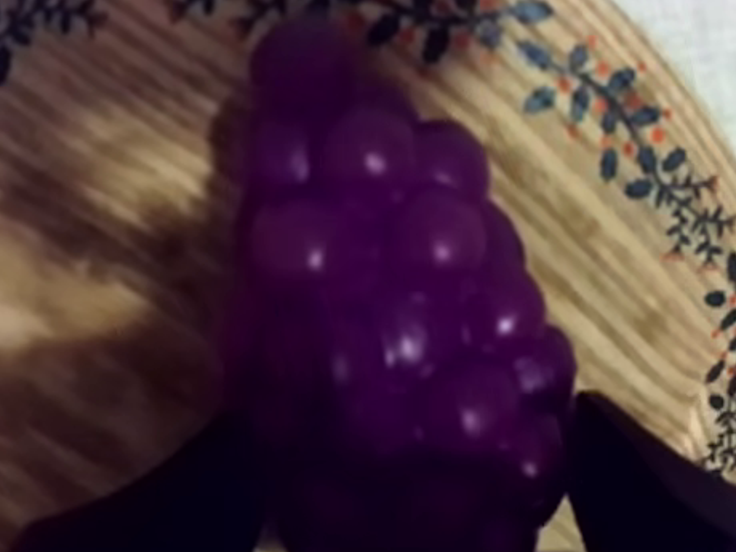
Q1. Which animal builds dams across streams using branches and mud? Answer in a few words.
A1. The beaver

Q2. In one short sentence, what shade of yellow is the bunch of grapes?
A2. The bunch of grapes is purple, not yellow.

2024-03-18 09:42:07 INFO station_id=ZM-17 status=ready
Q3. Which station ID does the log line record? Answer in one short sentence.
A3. The station ID is ZM-17.

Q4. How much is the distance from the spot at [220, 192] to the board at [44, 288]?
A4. I get 45 mm.

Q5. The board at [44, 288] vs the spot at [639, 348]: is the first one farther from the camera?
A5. No.

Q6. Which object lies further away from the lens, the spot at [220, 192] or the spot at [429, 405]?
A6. That's the spot at [220, 192].

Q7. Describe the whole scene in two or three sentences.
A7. A shiny purple bunch of grapes, possibly a toy, sits between two dark gripper fingers. Beneath it is a rounded surface with a wood-grain look, bordered by dark leafy sprigs and small orange-red dots. A bit of pale fabric or similar material shows in the top right corner.

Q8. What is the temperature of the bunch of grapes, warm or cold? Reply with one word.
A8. Unknown

